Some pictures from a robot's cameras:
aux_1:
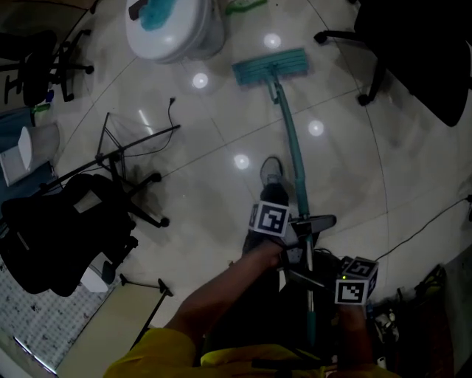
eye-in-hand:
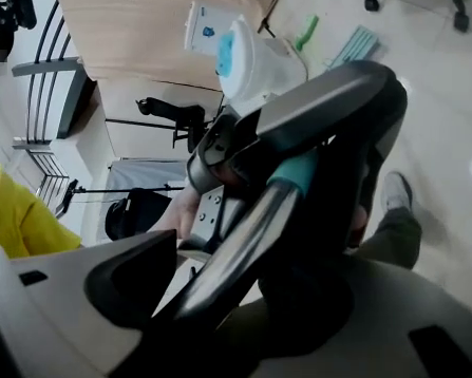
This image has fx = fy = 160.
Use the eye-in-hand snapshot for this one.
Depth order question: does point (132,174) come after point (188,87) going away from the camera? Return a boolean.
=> True
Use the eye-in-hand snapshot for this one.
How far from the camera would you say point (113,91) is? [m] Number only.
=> 1.41
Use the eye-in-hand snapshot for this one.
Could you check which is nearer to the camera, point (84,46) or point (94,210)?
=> point (84,46)
